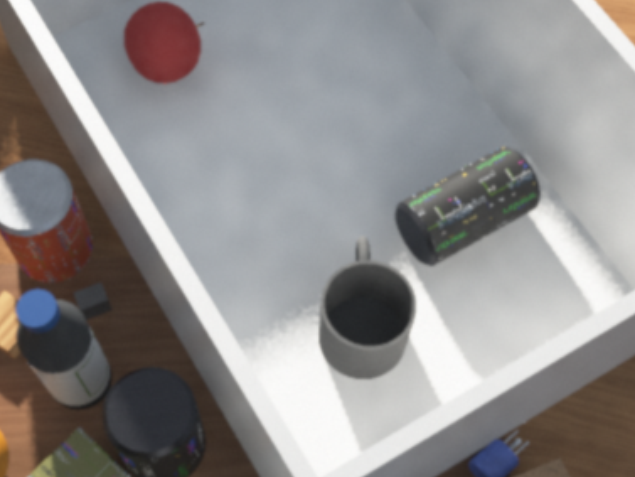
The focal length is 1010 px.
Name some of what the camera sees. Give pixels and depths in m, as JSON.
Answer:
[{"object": "block", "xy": [93, 300], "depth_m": 0.907}, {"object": "can", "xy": [39, 219], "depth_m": 0.848}]

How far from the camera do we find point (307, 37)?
1.06 m

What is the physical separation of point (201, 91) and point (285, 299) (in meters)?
0.24

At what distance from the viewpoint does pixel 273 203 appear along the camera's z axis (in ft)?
3.22

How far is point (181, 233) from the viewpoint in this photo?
0.96 m

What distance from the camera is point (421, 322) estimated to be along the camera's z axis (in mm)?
932

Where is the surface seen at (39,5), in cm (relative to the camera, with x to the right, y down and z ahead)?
(-27.8, -23.2, 101.0)

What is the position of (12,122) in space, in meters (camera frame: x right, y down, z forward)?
(-0.308, -0.117, 1.016)

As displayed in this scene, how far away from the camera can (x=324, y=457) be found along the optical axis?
2.873ft

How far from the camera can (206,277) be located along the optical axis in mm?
946

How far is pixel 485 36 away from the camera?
97.3 centimetres

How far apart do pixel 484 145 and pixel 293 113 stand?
0.19 m

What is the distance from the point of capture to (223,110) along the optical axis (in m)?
1.02
